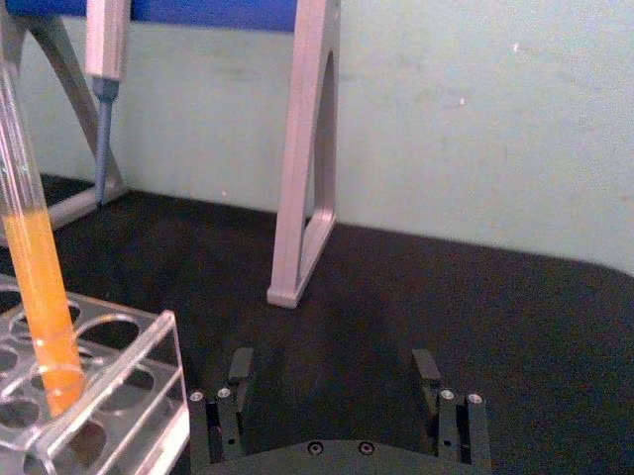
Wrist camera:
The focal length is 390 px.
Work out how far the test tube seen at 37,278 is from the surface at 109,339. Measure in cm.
11.3 centimetres.
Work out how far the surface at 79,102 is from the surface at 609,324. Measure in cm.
55.9 centimetres.
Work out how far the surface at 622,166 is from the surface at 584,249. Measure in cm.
9.3 centimetres.
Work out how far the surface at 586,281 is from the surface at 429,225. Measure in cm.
16.4 centimetres.
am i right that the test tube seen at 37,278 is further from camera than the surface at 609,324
Nope.
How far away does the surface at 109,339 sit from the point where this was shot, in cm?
27.9 centimetres.
